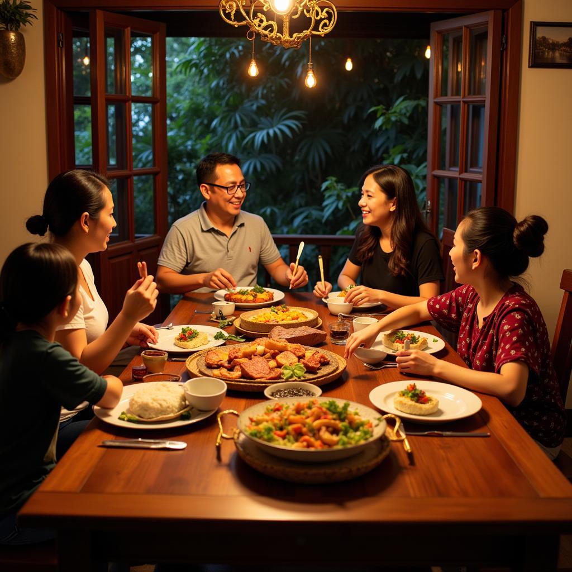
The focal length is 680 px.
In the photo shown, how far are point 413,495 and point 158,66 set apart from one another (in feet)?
10.9

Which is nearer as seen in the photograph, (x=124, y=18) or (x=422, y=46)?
(x=124, y=18)

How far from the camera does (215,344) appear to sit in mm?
2182

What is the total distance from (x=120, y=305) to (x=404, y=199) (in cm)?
172

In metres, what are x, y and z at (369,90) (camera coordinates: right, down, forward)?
(0.76, -1.78, 6.23)

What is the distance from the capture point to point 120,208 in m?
3.88

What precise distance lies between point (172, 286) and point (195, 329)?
963mm

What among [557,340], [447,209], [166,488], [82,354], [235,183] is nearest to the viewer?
[166,488]

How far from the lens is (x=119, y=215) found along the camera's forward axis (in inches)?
153

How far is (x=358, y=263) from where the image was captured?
335 centimetres

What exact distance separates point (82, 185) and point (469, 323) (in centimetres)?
131

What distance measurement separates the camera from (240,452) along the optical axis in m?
1.34

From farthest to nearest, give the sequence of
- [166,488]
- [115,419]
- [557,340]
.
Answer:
1. [557,340]
2. [115,419]
3. [166,488]

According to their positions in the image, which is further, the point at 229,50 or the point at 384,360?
the point at 229,50

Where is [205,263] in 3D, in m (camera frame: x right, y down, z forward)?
(-0.40, -0.11, 3.44)

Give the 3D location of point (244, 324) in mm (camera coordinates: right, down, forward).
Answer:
(-144, 134, 2389)

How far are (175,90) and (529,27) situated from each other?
4.34 metres

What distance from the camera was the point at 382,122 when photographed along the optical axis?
6.00 meters

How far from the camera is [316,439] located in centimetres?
132

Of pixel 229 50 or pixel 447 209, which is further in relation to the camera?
pixel 229 50

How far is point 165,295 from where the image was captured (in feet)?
13.8

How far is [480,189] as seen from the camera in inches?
143

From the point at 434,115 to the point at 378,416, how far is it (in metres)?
2.92
